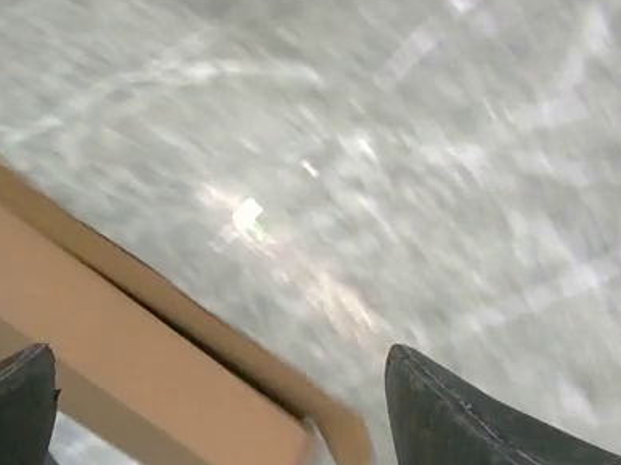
Q: depth from camera for the box near column 53, row 327
(in cm)
A: approx. 19.2 cm
Q: What's farther from the viewpoint: pixel column 434, row 2 or pixel column 320, row 339?
A: pixel column 434, row 2
Q: how far away is pixel column 214, row 377 from the camera in this shot
(in cm)
A: approx. 21.0 cm
Q: Pixel column 608, row 403 or pixel column 244, row 278: which one is nearer the camera?
A: pixel column 608, row 403
